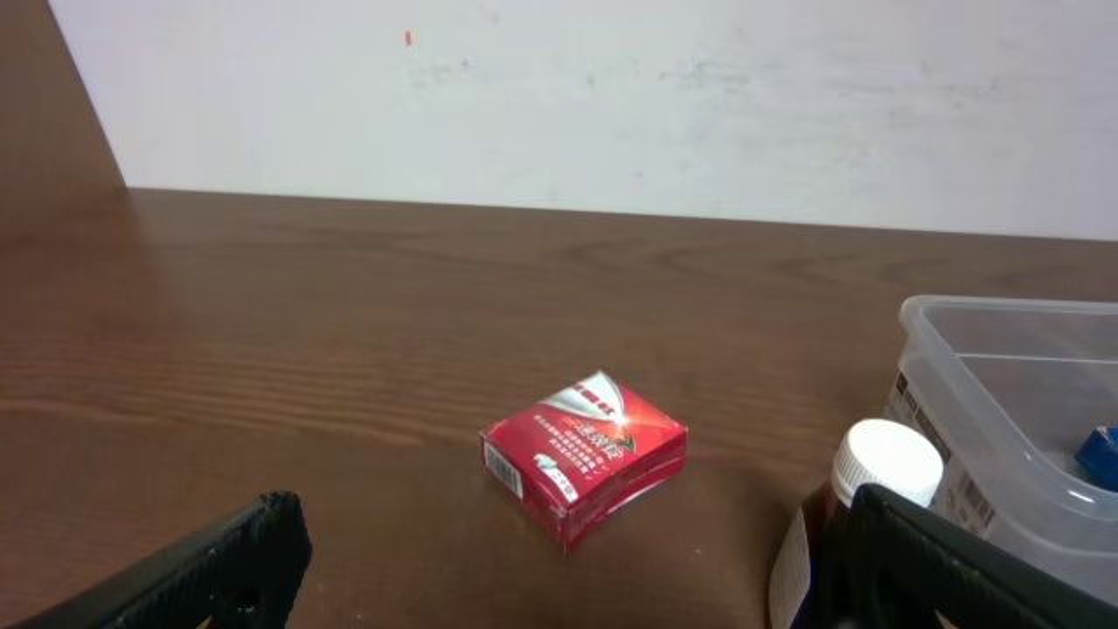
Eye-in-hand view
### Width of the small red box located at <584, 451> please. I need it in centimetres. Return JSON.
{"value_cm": 8.5}

